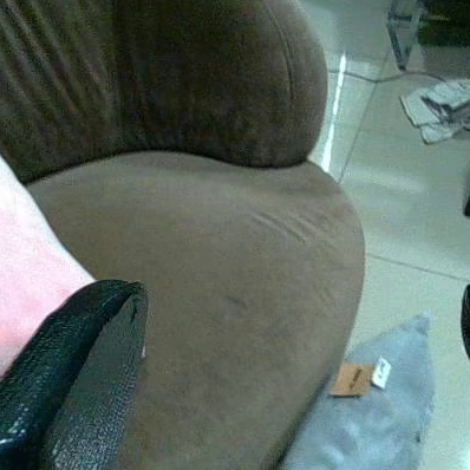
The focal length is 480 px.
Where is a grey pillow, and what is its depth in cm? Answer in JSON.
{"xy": [358, 432], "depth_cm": 45.7}
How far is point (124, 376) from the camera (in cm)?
8.7
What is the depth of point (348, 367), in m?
0.524
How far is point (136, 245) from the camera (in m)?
0.584
